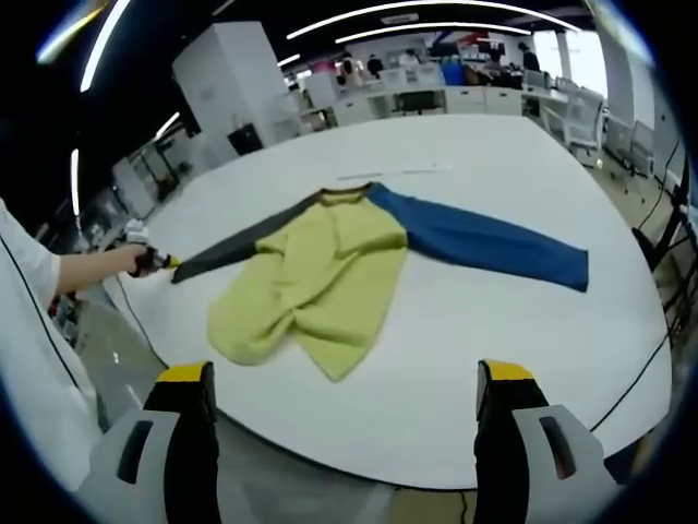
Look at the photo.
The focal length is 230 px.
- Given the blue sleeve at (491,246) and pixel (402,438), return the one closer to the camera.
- Pixel (402,438)
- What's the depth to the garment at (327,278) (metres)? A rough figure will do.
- 0.33 m
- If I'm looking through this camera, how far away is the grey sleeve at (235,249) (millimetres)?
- 496 mm
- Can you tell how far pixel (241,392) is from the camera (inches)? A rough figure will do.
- 10 in
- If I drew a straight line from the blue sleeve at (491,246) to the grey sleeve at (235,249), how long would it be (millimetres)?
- 514 mm
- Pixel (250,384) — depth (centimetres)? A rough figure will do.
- 26 cm
